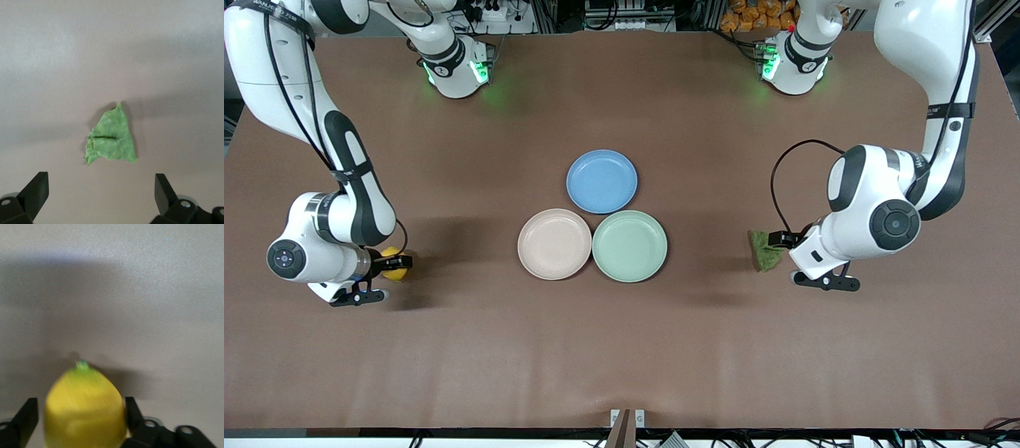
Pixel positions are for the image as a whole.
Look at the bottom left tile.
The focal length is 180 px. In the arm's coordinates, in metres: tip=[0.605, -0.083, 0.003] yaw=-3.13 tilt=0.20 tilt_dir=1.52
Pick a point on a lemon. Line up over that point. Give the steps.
Lemon: pixel (83, 408)
Spot straight below the gripper: (81, 402)
Gap right in the picture ≈ 0.004 m
Gap up in the picture ≈ 0.025 m (as if seen from straight overhead; perspective puts the point's pixel below the landing spot)
Picture right, in the arm's axes = (cos(yaw), sin(yaw)) = (cos(-3.13), sin(-3.13)) = (-1.000, -0.012)
Picture up, in the arm's axes = (-sin(yaw), cos(yaw)) = (0.012, -1.000)
Move = gap right × picture right + gap up × picture up = 0.004 × (-1.000, -0.012) + 0.025 × (0.012, -1.000) = (-0.004, -0.025) m
New position = tip + move = (0.605, -0.083) + (-0.004, -0.025) = (0.601, -0.108) m
Length of the move = √((-0.004)² + (-0.025)²) = 0.025 m
Lined up before moving (within 0.02 m)? 0.025 ≥ 0.02, so no
